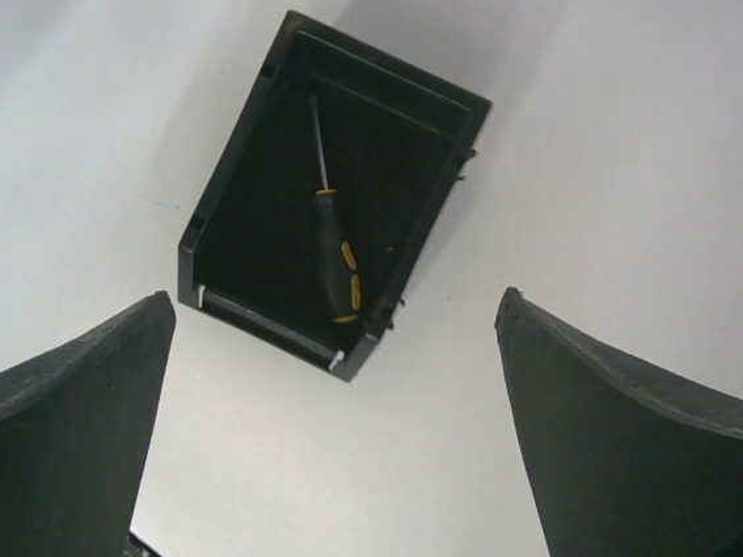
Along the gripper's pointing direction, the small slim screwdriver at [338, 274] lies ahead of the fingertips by 12.5 cm.
